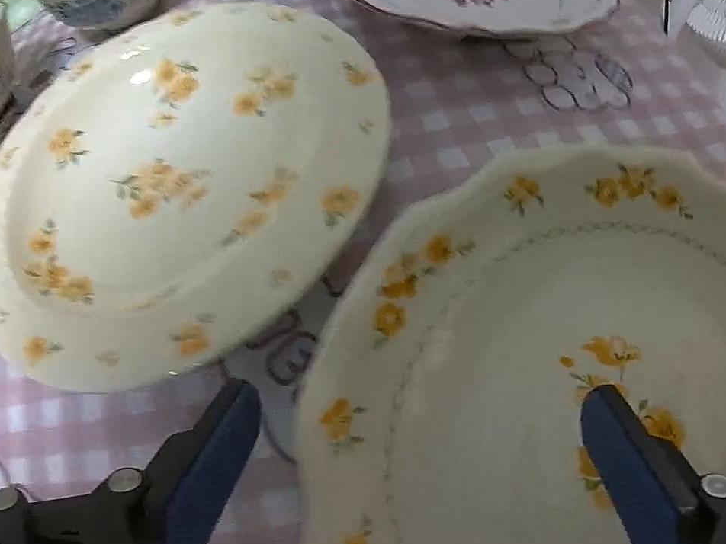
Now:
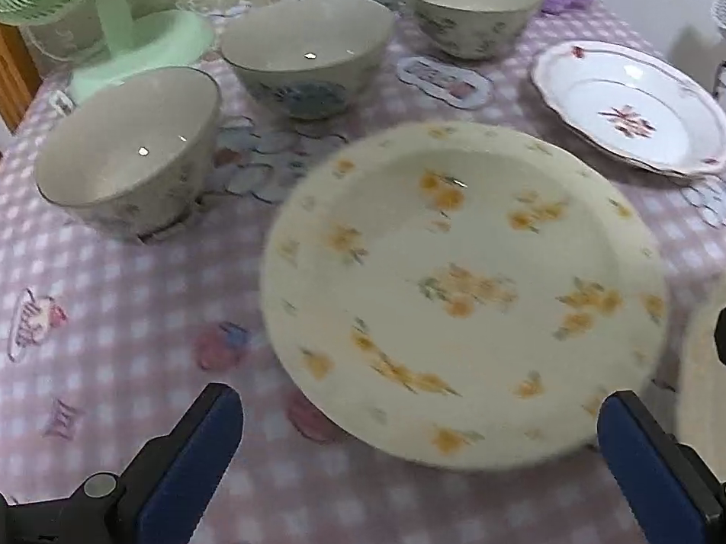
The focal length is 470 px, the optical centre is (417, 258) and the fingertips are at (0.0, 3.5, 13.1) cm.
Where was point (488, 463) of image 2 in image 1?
[59, 378]
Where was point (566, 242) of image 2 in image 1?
[285, 122]
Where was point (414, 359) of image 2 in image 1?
[78, 262]
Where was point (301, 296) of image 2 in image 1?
[3, 200]
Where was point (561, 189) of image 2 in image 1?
[297, 60]
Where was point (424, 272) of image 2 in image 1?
[129, 170]
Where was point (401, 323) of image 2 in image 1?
[84, 224]
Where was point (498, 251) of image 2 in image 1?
[211, 141]
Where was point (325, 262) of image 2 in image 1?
[38, 166]
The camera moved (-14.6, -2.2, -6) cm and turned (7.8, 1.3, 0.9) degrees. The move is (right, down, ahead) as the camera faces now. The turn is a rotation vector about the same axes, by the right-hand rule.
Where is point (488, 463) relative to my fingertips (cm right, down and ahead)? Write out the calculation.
Same point in image 1: (59, 378)
Lens distortion: too large to triangulate
Depth ≈ 16.8 cm
Right of the camera ≈ 2.7 cm
Down from the camera ≈ 7.9 cm
Offset = (right, down, depth) - fingertips = (2.7, 7.9, 16.8) - (0.0, 3.5, 13.1) = (2.7, 4.4, 3.7) cm
Between the fingers? no
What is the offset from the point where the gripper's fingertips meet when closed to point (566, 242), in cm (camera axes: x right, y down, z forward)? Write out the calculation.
Same point in image 1: (285, 122)
Lens distortion: small
With the camera's turn undone = (285, 122) rotated by (-7.8, -1.3, -0.9) degrees = (276, 191)
Shift in x = 276 - 566 = -290 px
Pixels from centre = 276 - 417 = -141 px
Depth = (focal length × move right - pixels from centre × move ahead) / shift = (470 × (-14.6) - (-141) × (-6)) / (-290) = (-6862 - 846) / (-290) = -7708 / (-290) = 26.6 cm
Right of the camera ≈ 8.7 cm
Down from the camera ≈ -1.0 cm
Offset = (right, down, depth) - fingertips = (8.7, -1.0, 26.6) - (0.0, 3.5, 13.1) = (8.7, -4.5, 13.5) cm
Between the fingers? no
